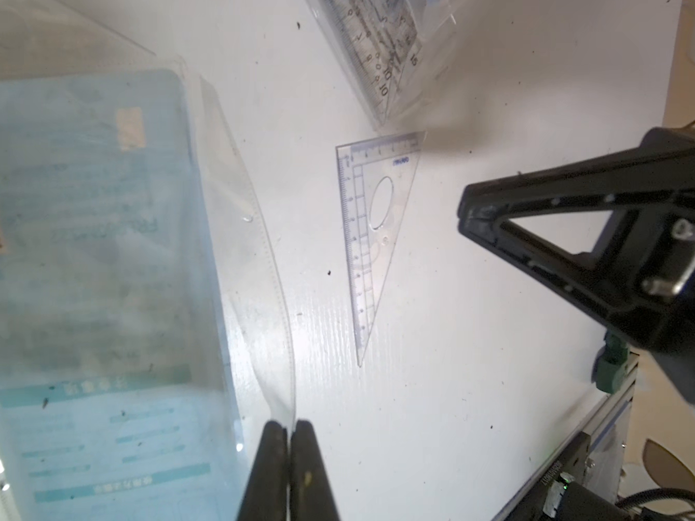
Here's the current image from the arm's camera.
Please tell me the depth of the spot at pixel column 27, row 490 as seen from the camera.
10.7 centimetres.
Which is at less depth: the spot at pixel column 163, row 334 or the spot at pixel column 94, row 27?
The spot at pixel column 94, row 27.
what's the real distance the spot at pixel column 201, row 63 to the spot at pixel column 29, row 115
5.8 centimetres.
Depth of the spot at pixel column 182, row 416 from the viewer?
13.3 centimetres.
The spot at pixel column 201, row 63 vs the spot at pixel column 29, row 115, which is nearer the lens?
The spot at pixel column 29, row 115.
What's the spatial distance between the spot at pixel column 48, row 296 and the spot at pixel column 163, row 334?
4.0 centimetres.
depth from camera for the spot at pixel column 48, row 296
9.8 centimetres.
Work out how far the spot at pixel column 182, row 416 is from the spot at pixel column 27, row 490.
5.4 centimetres.
